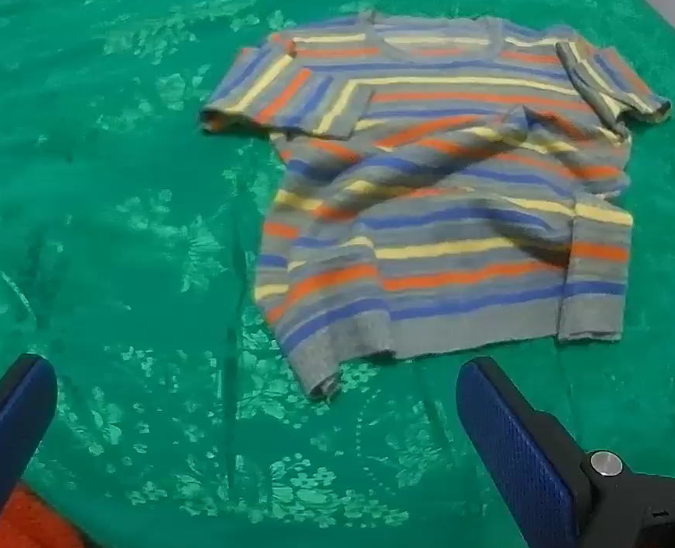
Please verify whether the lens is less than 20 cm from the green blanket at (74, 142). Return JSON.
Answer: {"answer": false}
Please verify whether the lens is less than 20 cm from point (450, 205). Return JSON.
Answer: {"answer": false}
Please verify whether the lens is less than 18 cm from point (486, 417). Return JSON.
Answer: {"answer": true}
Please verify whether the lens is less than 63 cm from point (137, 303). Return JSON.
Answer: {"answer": true}
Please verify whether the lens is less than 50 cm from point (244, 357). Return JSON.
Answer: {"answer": true}
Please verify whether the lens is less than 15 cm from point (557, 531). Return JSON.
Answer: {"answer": true}
